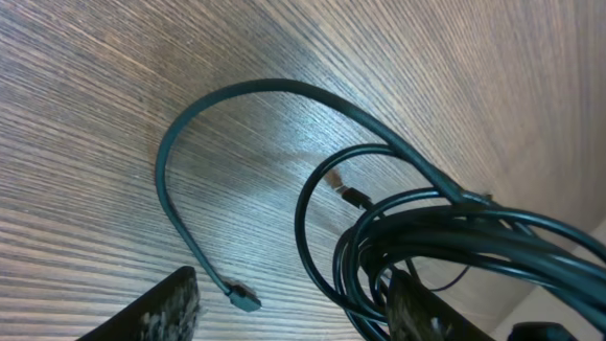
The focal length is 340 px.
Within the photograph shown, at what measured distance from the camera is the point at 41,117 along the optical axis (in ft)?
0.386

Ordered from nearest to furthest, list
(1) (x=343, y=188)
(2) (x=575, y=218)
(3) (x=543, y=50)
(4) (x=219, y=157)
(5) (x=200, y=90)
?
1. (5) (x=200, y=90)
2. (4) (x=219, y=157)
3. (1) (x=343, y=188)
4. (3) (x=543, y=50)
5. (2) (x=575, y=218)

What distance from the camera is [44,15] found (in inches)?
4.07

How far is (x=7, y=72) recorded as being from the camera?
0.106 metres

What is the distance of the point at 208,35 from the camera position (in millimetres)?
131

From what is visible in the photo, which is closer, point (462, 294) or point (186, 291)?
point (186, 291)

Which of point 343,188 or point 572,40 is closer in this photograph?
point 343,188

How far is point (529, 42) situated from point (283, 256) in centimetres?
23.1

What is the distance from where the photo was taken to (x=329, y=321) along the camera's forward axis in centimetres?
32.0

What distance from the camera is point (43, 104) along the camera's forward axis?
0.380 feet

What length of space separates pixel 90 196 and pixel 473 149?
0.273m

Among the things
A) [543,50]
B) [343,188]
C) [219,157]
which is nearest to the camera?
[219,157]

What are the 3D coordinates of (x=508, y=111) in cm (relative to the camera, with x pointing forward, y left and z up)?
(27.8, -16.8, 4.8)

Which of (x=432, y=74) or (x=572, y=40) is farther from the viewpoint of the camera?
(x=572, y=40)

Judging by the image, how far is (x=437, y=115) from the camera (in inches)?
9.18

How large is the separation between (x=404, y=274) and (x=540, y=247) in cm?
3.8

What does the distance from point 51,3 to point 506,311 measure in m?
0.873

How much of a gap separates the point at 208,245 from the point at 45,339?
92 millimetres

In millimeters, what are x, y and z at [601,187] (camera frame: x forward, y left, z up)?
(564, -492, -28)

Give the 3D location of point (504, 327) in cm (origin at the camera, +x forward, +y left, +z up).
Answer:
(75.9, -44.7, -34.9)

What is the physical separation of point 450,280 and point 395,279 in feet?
1.299

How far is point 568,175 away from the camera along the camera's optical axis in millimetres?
443

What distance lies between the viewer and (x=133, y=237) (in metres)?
0.163
